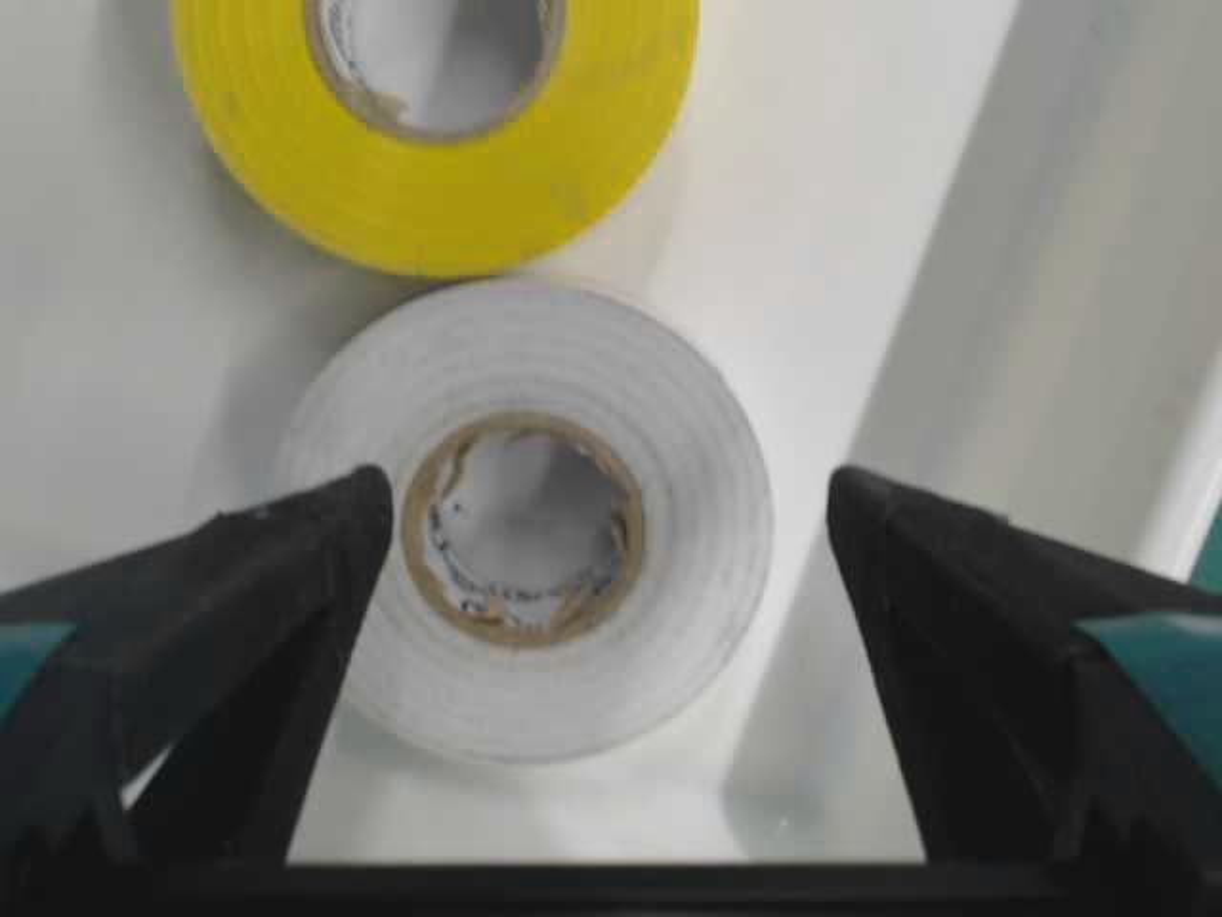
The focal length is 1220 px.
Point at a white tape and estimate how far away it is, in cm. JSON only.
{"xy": [499, 348], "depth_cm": 18.0}
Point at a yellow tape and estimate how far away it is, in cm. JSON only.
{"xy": [401, 205], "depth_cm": 17.6}
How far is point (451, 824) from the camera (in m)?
0.207
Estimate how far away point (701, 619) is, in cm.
18.9
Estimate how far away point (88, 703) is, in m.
0.089
